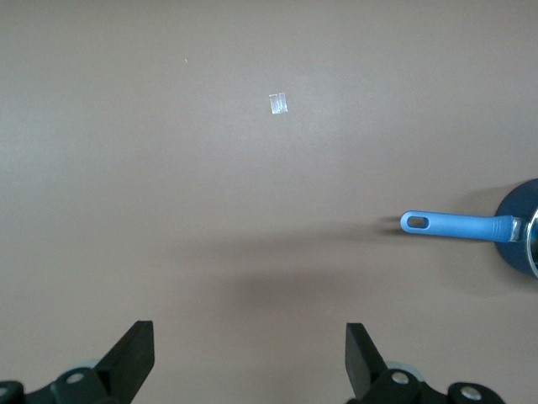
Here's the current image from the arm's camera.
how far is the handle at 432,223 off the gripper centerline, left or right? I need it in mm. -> right: 225 millimeters
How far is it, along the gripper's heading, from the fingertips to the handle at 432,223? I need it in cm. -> 27.3 centimeters
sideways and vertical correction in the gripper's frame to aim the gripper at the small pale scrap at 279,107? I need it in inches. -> right: 0.9 inches, then up: 7.2 inches
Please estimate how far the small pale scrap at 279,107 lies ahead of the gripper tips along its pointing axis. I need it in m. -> 0.358 meters
